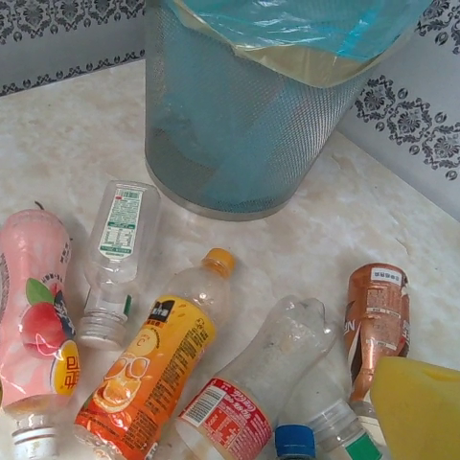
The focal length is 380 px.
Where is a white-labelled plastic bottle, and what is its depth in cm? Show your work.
Pixel: (119, 246)
Edge pixels: (89, 346), (138, 182)
Apparent size = sqrt((138 - 89)^2 + (346 - 182)^2) = 171 px
Physical size ≈ 16.4 cm
Distance = focal length * physical size / apparent size = 380 * 16.4 / 171 = 36.4 cm
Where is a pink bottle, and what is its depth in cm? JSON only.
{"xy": [35, 350], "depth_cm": 27.3}
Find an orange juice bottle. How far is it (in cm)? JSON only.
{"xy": [121, 419], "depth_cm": 25.9}
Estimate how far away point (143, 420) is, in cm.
26.3
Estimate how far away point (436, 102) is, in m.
0.494
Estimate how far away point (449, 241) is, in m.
0.498
